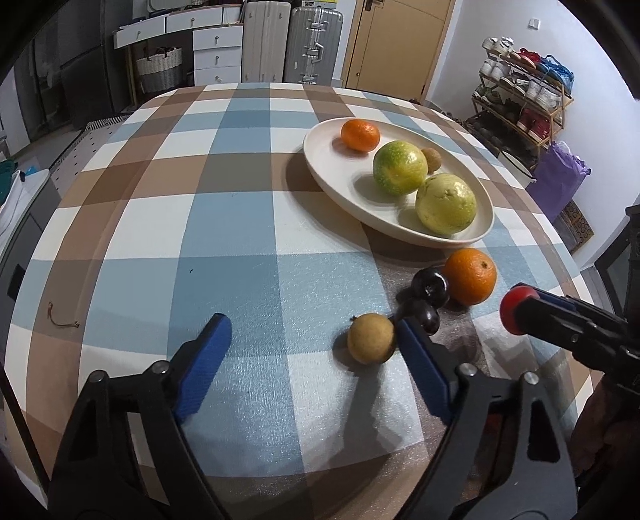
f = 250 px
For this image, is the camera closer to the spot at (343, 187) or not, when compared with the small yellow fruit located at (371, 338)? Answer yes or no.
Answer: no
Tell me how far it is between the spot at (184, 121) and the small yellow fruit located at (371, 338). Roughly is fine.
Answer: In the real scene, the spot at (184, 121) and the small yellow fruit located at (371, 338) are separated by 39 cm, point to point.
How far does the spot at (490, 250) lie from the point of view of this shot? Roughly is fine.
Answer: Seen from the camera, the spot at (490, 250) lies at a depth of 23 cm.
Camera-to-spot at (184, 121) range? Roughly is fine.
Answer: The estimated depth of the spot at (184, 121) from the camera is 31 cm.
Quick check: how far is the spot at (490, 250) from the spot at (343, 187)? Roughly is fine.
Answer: The distance separating the spot at (490, 250) and the spot at (343, 187) is roughly 18 cm.
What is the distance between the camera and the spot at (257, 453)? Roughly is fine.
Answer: The distance from the camera to the spot at (257, 453) comes out to 10 cm.
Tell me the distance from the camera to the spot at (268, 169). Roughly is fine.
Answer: Along the camera's viewing axis, the spot at (268, 169) is 25 cm out.
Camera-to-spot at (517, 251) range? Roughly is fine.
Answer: From the lens, the spot at (517, 251) is about 24 cm away.
